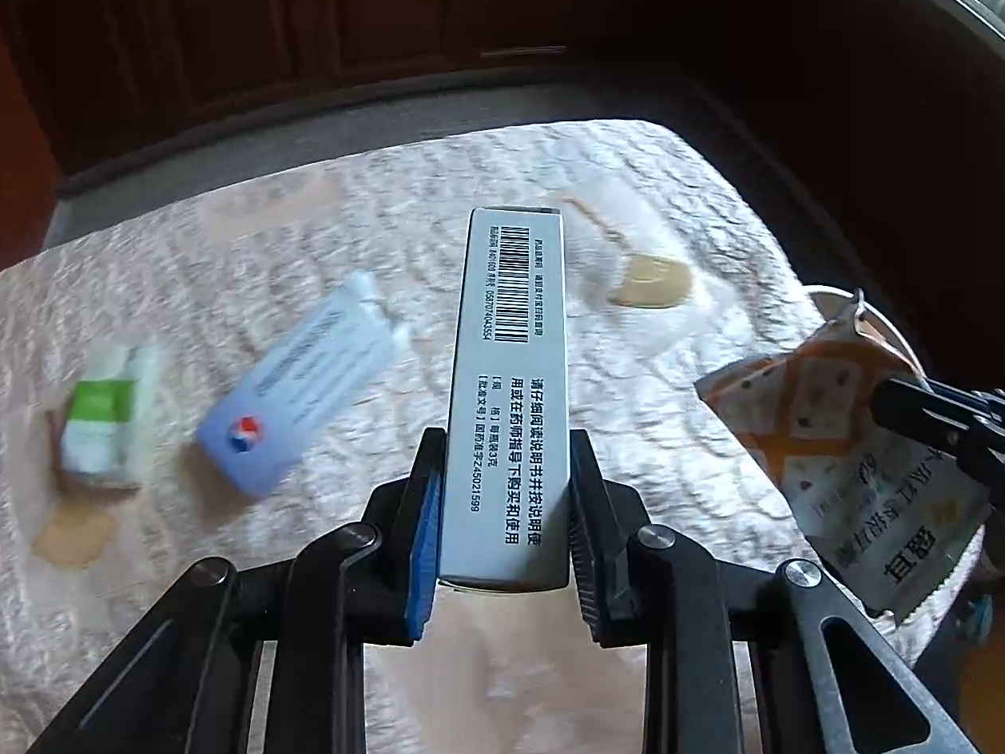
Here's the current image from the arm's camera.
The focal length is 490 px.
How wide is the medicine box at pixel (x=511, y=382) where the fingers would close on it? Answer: Approx. 27 mm
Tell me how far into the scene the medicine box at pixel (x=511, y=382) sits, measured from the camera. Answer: Approx. 112 mm
